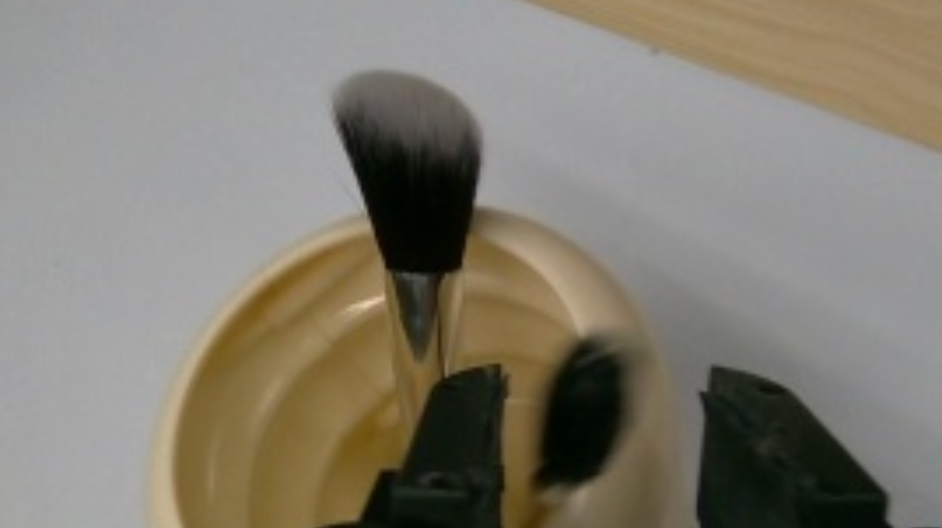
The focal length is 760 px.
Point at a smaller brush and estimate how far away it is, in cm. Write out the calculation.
Location: (583, 417)
Edges: (576, 486), (599, 334)
Span in pixels = √((599 − 576)² + (486 − 334)²) = 154 px
True span ≈ 2.6 cm
Depth = focal length × true span / span in pixels = 760 × 2.6 / 154 = 12.8 cm
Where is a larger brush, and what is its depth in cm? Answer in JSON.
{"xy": [411, 180], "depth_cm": 13.0}
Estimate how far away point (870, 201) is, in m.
0.242
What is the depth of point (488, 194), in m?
0.277
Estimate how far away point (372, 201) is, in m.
0.135
